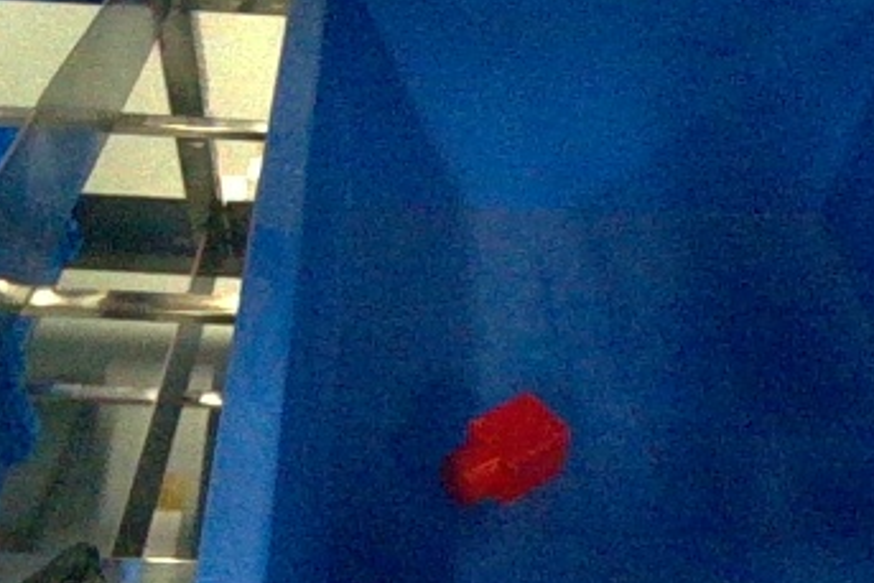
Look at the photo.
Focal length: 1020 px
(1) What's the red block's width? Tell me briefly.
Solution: Roughly 4.4 cm.
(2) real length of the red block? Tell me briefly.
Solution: About 6.4 cm.
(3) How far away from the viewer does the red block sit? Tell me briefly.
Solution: Estimated at 46.7 cm.
